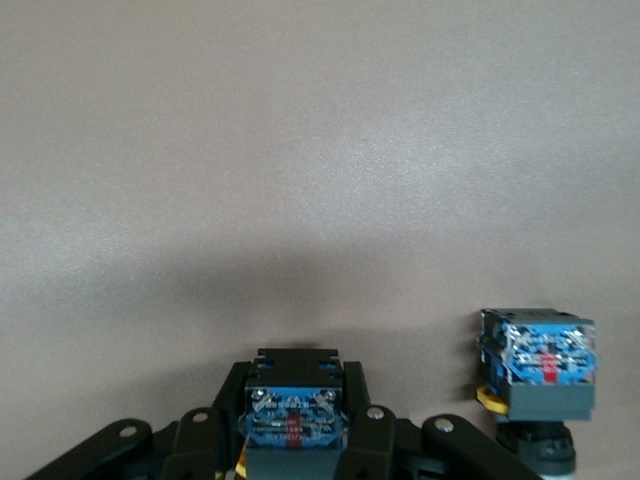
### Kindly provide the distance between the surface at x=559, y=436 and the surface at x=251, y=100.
about 18.8 cm

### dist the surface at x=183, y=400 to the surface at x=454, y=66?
about 19.5 cm

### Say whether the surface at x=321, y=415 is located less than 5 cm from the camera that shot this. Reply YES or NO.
NO

